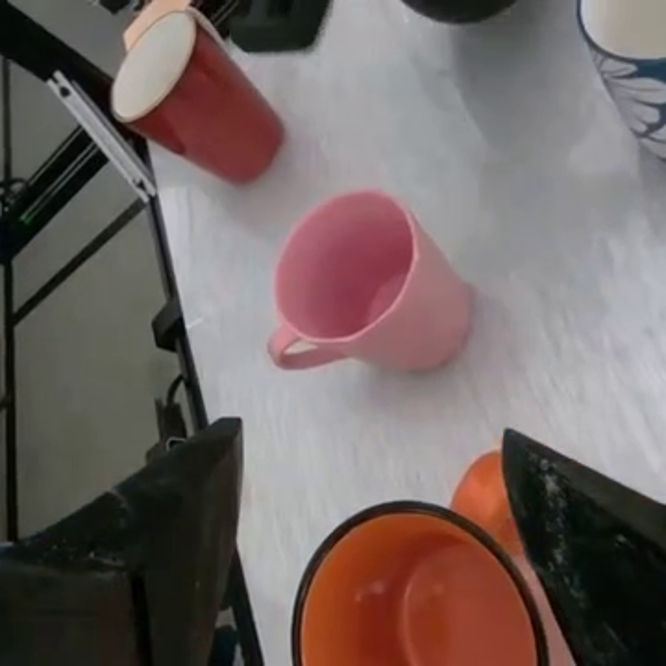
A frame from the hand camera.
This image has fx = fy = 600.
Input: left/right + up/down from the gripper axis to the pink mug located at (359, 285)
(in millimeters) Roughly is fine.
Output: It's 23mm right and 49mm down in the gripper's frame.
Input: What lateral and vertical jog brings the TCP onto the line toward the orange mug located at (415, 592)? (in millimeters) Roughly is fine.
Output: It needs 49mm right and 190mm down.
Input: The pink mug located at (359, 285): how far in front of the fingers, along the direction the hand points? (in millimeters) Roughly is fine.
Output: 276mm in the pointing direction.
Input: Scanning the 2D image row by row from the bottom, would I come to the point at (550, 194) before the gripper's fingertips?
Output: No.
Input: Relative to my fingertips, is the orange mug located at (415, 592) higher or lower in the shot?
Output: In the shot, the orange mug located at (415, 592) appears lower than the fingertips.
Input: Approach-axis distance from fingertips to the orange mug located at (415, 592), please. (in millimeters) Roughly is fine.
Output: About 161mm along the axis.
